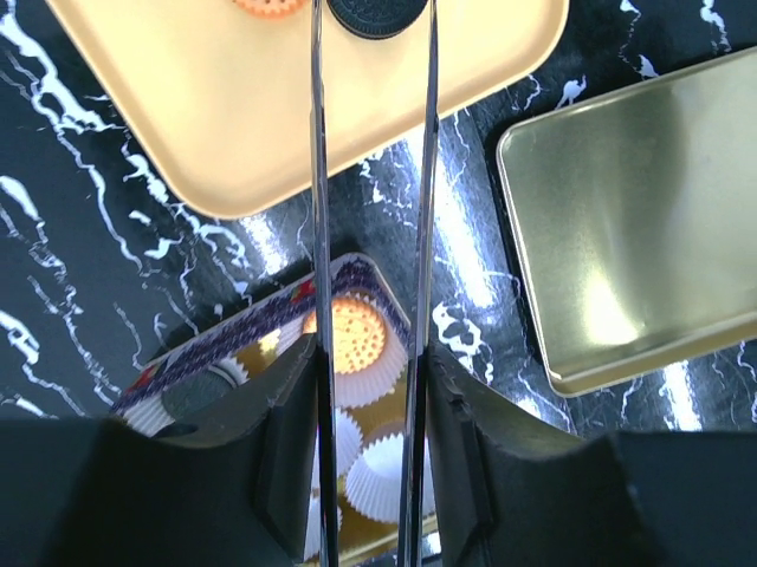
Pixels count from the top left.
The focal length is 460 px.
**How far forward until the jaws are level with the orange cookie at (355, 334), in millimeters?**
Approximately 74 millimeters.

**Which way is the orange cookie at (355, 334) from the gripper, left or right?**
Left.

